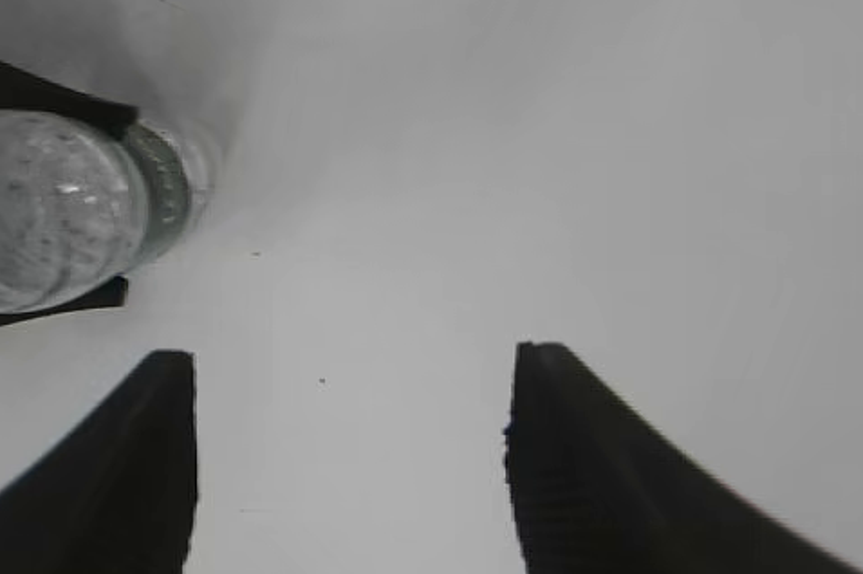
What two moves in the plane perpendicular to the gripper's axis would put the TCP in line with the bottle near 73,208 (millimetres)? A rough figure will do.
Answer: left: 79; down: 27
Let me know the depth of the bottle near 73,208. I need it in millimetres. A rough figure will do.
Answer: 255
